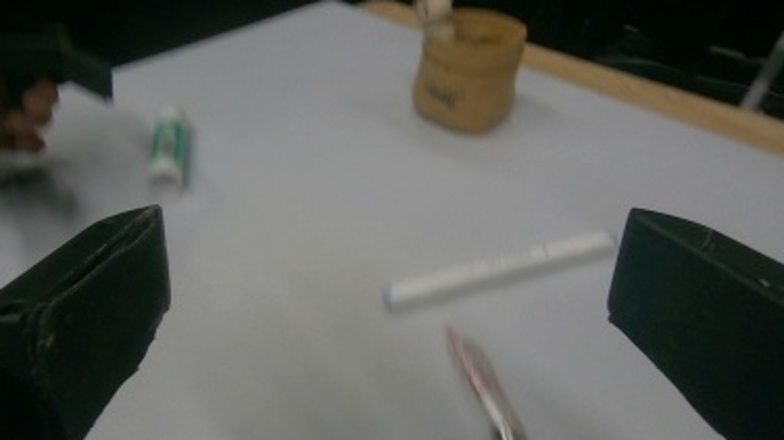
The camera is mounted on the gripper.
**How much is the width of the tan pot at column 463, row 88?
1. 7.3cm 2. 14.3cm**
1.

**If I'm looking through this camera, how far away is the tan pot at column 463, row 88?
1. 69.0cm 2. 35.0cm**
2.

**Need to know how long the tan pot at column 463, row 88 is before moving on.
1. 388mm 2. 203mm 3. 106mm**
3.

